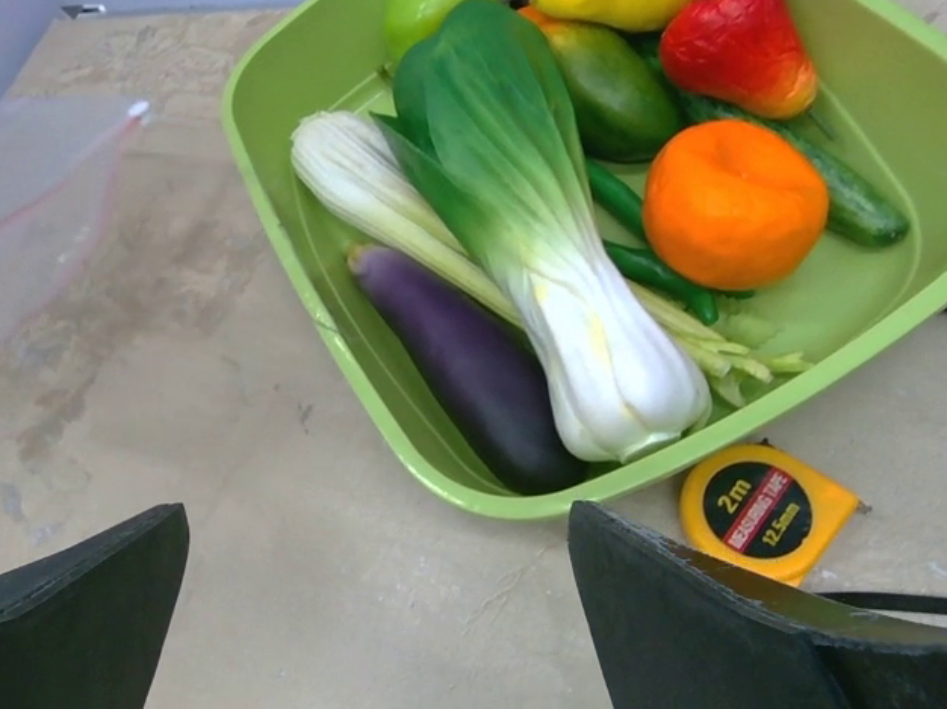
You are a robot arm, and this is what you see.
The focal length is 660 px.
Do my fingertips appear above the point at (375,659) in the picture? Yes.
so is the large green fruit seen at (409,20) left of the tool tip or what No.
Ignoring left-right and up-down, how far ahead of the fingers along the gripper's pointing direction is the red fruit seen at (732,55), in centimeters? About 23.0 centimeters.
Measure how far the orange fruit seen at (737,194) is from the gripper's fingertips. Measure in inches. About 8.6 inches.
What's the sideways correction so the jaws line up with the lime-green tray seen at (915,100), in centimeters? Right: 23.2 centimeters.
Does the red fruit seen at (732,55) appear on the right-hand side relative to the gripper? Yes.
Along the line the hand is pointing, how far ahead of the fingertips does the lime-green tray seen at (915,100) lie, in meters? About 0.189 meters.
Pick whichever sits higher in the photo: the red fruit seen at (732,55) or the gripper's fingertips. The red fruit seen at (732,55).
